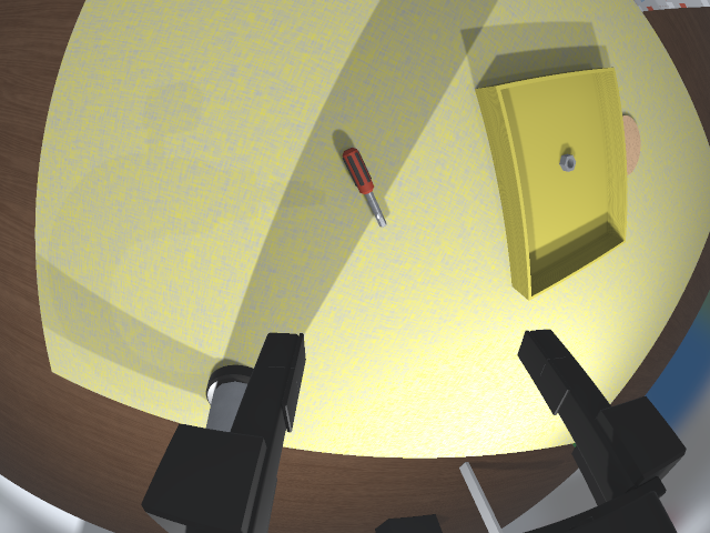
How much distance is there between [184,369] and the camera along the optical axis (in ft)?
1.135

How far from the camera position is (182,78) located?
220 millimetres

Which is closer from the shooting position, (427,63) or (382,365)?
(427,63)

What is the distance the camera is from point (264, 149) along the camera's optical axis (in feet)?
0.866

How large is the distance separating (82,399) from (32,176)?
116.5 centimetres

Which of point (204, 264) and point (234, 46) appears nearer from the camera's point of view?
point (234, 46)

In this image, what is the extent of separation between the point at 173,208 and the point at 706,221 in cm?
112.1

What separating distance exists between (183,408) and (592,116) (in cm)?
68.5

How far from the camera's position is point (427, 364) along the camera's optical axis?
0.408 m

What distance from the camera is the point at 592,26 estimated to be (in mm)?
243

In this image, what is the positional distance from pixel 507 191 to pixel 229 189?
28.2 centimetres

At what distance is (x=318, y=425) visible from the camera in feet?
1.395

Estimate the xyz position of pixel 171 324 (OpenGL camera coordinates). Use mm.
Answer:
(-212, -67, -318)

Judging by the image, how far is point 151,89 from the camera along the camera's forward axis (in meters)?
0.217

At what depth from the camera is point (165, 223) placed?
273 mm

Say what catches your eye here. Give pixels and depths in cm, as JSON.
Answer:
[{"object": "coaster", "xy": [631, 142], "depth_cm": 31.8}, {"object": "screwdriver", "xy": [363, 181], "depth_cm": 27.7}, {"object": "nut", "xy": [569, 161], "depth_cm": 31.3}, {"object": "tray", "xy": [554, 195], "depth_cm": 33.2}]

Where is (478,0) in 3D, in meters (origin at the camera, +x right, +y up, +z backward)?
(0.128, 0.275, -0.227)

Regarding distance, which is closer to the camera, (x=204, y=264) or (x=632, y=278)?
(x=204, y=264)
